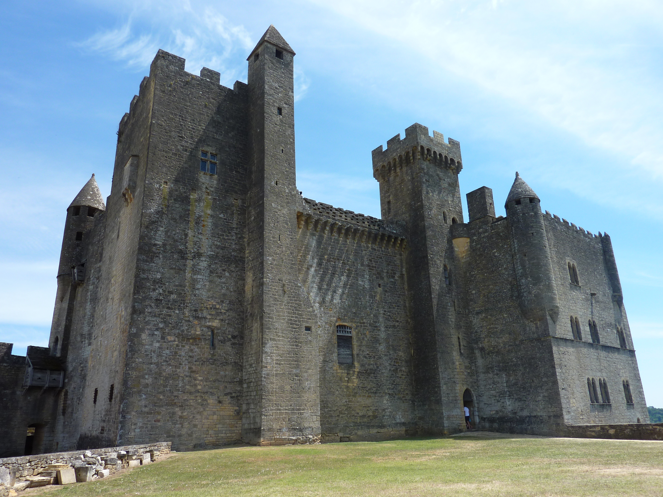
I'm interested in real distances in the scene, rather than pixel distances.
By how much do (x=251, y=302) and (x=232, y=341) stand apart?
172 centimetres

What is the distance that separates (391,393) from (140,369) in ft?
38.4

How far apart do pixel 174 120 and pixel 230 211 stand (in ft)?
15.0

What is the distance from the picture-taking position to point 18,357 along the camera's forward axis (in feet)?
81.8

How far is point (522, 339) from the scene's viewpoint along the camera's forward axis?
24.5m

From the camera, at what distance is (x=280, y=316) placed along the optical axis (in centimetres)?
1986

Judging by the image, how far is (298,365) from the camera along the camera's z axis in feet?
64.4

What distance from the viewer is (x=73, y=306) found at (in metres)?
27.0

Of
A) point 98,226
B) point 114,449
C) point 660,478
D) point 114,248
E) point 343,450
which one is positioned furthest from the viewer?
point 98,226

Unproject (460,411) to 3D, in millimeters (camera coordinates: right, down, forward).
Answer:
(6158, 7740, 23828)

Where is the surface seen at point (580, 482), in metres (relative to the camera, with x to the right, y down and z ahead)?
(4.45, 4.17, 8.94)

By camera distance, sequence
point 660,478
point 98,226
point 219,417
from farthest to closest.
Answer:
point 98,226 → point 219,417 → point 660,478

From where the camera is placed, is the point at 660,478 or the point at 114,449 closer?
the point at 660,478

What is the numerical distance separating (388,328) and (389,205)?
7.74 meters

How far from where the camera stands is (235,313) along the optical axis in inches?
813

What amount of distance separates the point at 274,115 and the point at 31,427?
20000 millimetres

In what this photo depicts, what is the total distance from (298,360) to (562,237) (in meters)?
17.4

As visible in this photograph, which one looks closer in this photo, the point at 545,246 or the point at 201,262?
the point at 201,262

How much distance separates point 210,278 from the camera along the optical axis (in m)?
20.5

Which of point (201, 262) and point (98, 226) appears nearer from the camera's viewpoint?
point (201, 262)

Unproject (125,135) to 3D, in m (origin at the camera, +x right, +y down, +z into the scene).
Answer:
(-10.36, -5.67, 25.22)

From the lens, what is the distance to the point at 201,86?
23047mm

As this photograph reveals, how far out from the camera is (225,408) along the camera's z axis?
19188 mm
